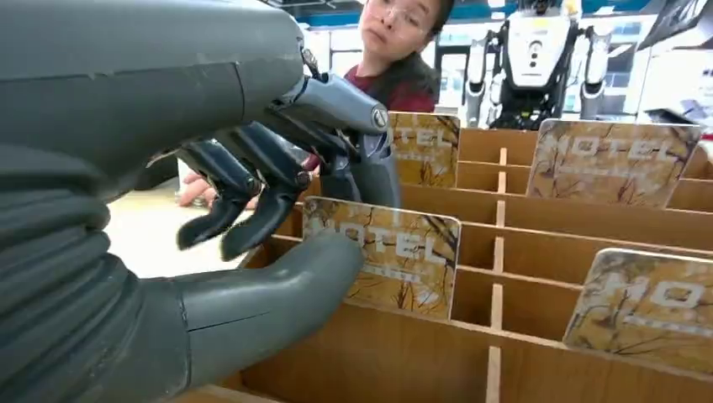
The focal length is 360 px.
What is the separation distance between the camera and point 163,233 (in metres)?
0.440

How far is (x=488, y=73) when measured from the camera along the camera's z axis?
199.9 cm

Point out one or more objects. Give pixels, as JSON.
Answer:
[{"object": "box", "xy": [504, 231]}]
